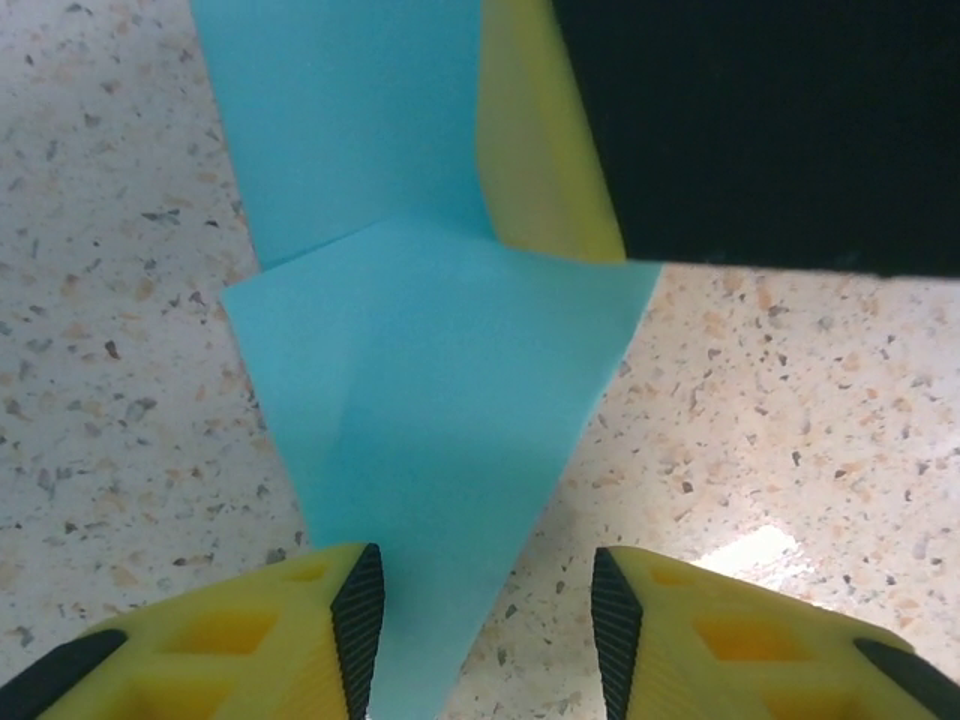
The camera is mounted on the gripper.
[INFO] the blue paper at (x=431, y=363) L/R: left
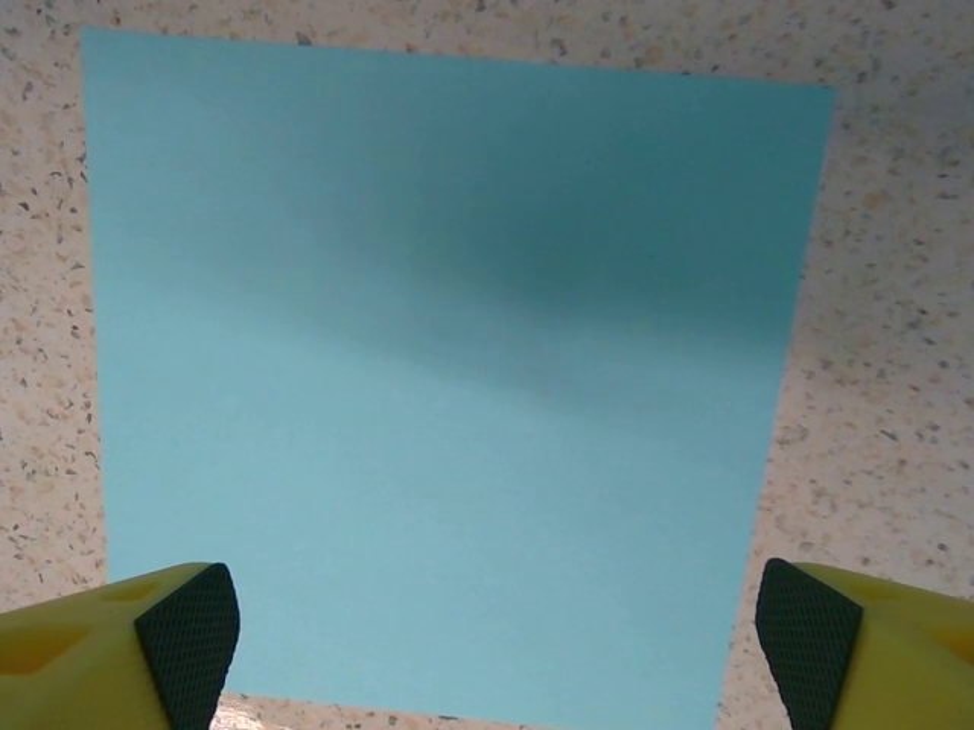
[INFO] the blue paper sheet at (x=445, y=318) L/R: left
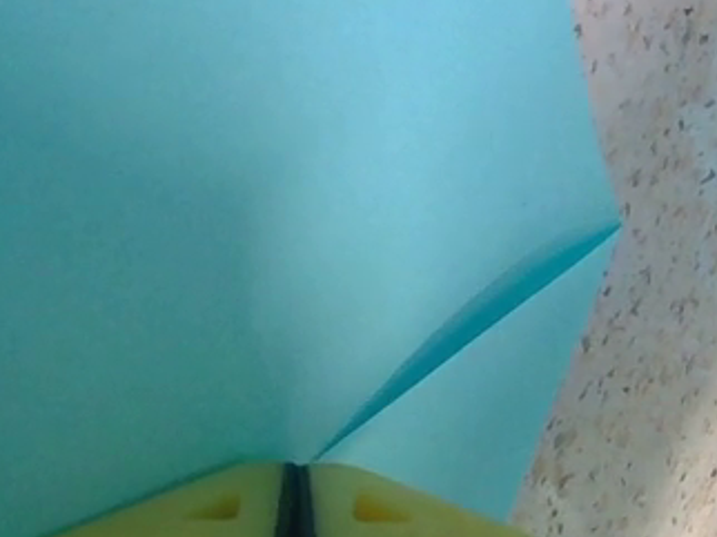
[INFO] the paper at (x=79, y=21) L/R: left
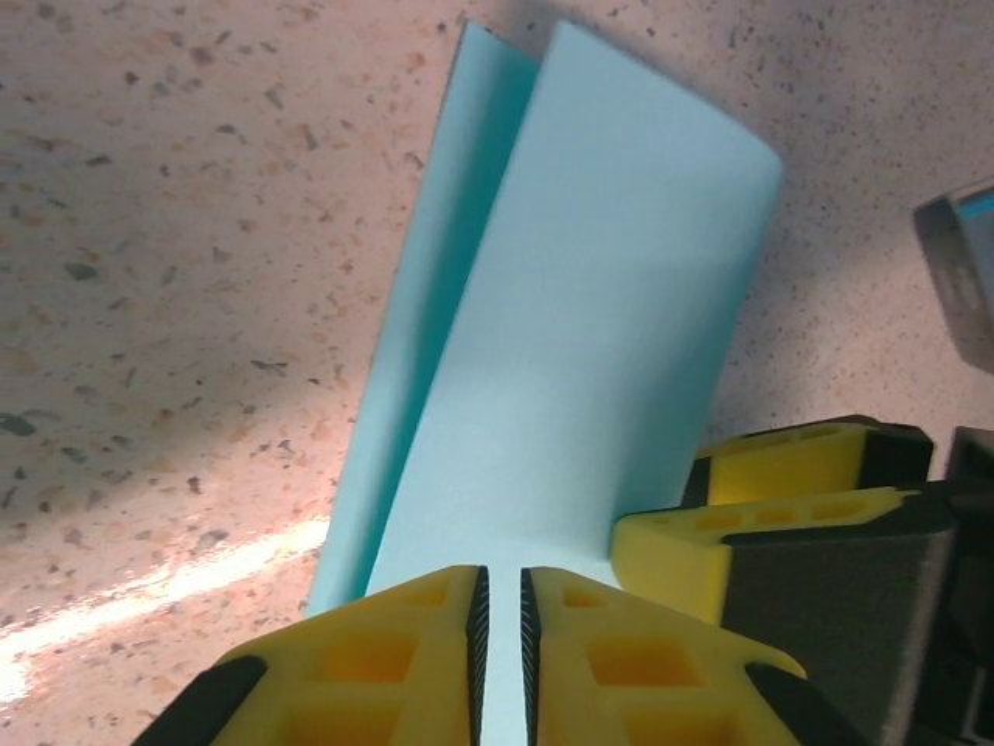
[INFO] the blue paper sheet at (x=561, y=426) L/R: right
